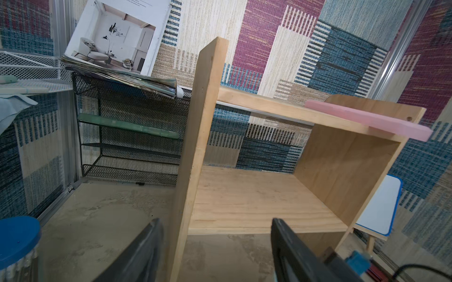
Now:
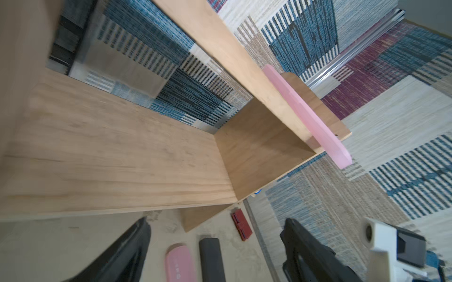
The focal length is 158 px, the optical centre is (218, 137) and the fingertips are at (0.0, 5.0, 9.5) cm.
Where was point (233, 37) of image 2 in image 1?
[273, 99]
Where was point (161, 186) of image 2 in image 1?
[265, 215]
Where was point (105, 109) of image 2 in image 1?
[214, 174]
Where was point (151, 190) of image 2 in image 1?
[259, 217]
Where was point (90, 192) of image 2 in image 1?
[224, 218]
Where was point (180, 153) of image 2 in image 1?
[271, 192]
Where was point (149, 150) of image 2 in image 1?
[247, 192]
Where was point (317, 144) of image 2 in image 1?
[385, 132]
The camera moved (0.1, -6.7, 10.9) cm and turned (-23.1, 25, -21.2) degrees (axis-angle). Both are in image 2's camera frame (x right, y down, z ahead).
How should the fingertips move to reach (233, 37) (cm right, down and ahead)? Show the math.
Same point in image 1: (273, 99)
Lens distortion: small
Corrected for the turn = (273, 99) rotated by (23.1, -25, 21.2) degrees = (229, 40)
Disparity in x = 229 - 233 = -4 px, too small to triangulate
Depth: about 8.7 cm
Right of the camera: about 0.8 cm
Down from the camera: about -5.1 cm
From the fingertips = (right, down, depth) - fingertips = (0.8, -5.1, 8.7) - (0.0, 5.0, 9.5) = (0.8, -10.1, -0.8) cm
Between the fingers? no
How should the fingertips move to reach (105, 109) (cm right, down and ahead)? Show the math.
Same point in image 1: (214, 174)
Lens distortion: small
Corrected for the turn = (214, 174) rotated by (23.1, -25, 21.2) degrees = (138, 92)
Disparity in x = 138 - 105 = 33 px
Pixels from centre = 138 - 218 = -80 px
Depth = (focal length * move right - pixels from centre * move ahead) / disparity = (158 * 0.1 - (-80) * 10.9) / 33 = (15.8 - (-872)) / 33 = 887.8 / 33 = 26.9 cm
Right of the camera: about -19.3 cm
Down from the camera: about -4.4 cm
From the fingertips = (right, down, depth) - fingertips = (-19.3, -4.4, 26.9) - (0.0, 5.0, 9.5) = (-19.3, -9.4, 17.4) cm
Between the fingers? no
